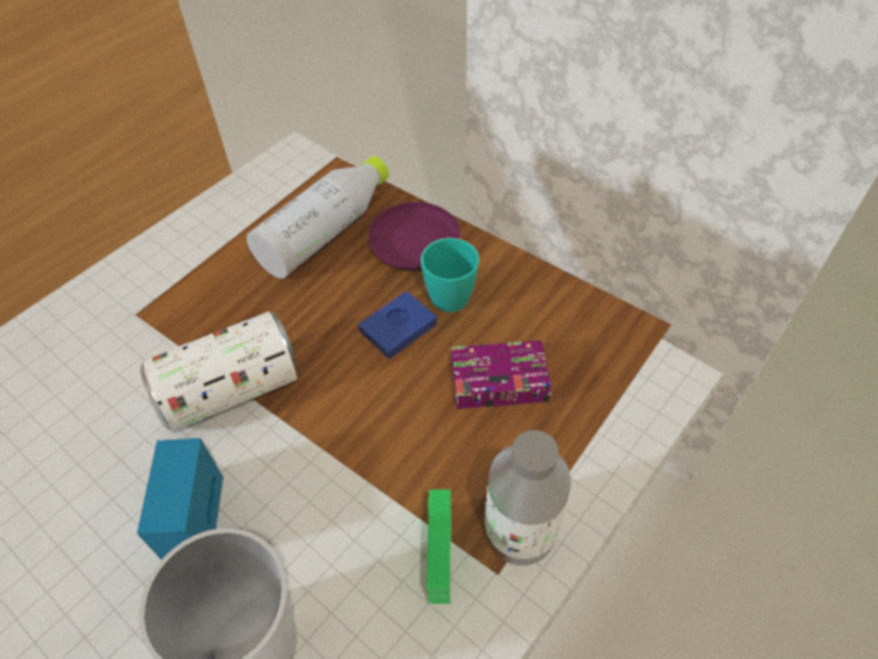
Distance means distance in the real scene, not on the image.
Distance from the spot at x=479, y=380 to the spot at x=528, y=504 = 17.1 cm
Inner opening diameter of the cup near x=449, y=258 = 5.1 cm
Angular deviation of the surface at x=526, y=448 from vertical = 90 deg
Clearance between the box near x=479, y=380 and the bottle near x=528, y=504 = 8.7 cm
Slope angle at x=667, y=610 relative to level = 0 deg
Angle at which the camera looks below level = 52 deg
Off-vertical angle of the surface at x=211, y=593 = 7 deg
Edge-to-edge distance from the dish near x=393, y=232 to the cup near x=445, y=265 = 1.5 cm
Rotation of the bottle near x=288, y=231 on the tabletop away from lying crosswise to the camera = 51 deg
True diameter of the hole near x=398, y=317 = 2.3 cm
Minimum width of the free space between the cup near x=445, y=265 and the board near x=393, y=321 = 1.1 cm
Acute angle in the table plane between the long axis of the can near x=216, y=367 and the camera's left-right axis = 28 deg
